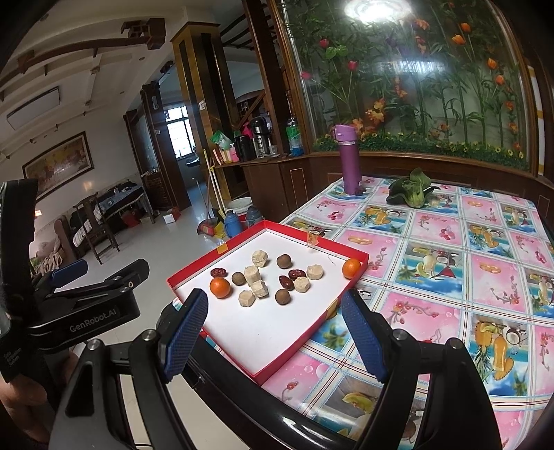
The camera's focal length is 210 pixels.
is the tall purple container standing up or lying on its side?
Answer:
it's standing upright.
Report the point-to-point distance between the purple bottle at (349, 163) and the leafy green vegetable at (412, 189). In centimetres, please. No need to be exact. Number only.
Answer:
21
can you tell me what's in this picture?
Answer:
a red-edged white tray holding small round and blocky items sits on a table with a colorful patterned cover, with black gripper parts in the foreground and a room with dark wooden posts behind.
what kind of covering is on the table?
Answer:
a colorful patchwork-patterned tablecloth
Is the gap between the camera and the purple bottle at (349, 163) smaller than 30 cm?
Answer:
No.
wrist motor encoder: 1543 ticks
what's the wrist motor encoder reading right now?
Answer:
1543 ticks
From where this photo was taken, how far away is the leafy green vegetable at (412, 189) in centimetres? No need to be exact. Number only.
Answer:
44
